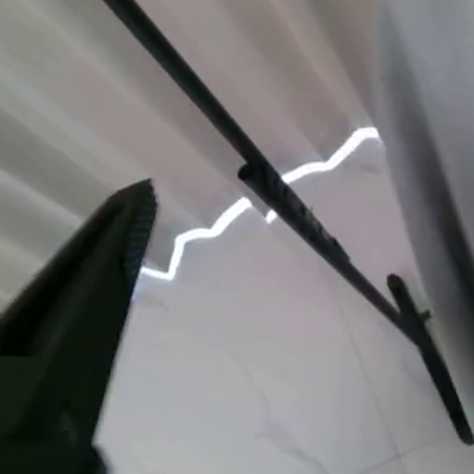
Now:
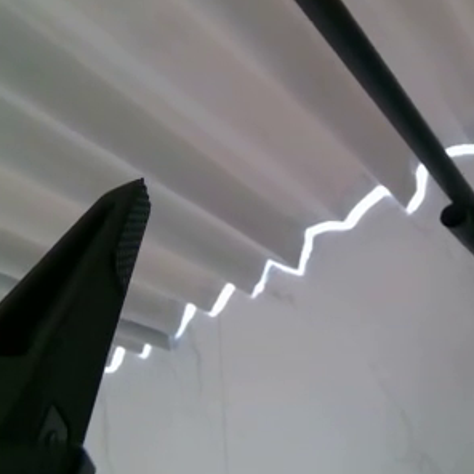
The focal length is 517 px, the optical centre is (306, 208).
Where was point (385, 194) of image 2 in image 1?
[247, 206]
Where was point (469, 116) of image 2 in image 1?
[320, 136]
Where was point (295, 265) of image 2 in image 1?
[165, 269]
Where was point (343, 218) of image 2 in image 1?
[210, 226]
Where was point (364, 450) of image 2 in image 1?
[225, 435]
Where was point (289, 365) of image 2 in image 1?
[158, 367]
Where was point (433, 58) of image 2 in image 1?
[283, 82]
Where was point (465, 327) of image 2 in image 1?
[314, 316]
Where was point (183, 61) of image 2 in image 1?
[53, 72]
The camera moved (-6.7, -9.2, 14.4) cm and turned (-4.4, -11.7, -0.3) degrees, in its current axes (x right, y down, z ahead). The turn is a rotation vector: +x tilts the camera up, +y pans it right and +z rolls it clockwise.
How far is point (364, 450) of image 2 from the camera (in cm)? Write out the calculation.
In image 1: (225, 435)
Lens distortion: small
With the camera's turn undone = (225, 435) rotated by (4.4, 11.7, 0.3) degrees = (331, 387)
Disparity in y = 387 − 450 = -63 px
Pixels from centre = 387 − 208 = 179 px
Depth = (focal length × move down − pixels from centre × move ahead) / disparity = (517 × (-9.2) − 179 × 14.4) / (-63) = (-4756.4 − 2577.6) / (-63) = -7334 / (-63) = 116.4 cm
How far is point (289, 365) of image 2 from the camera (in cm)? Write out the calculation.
In image 1: (158, 367)
Lens distortion: small
With the camera's turn undone = (158, 367) rotated by (4.4, 11.7, 0.3) degrees = (269, 319)
Disparity in y = 319 − 365 = -46 px
Pixels from centre = 319 − 208 = 111 px
Depth = (focal length × move down − pixels from centre × move ahead) / disparity = (517 × (-9.2) − 111 × 14.4) / (-46) = (-4756.4 − 1598.4) / (-46) = -6354.8 / (-46) = 138.1 cm
